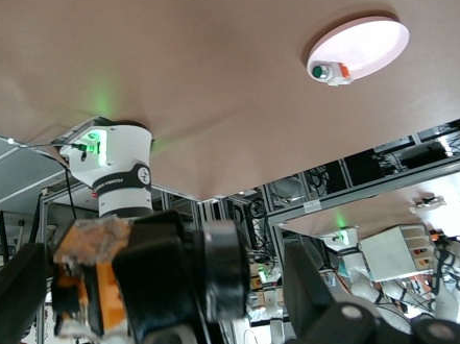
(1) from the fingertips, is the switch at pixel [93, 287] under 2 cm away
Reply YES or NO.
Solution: NO
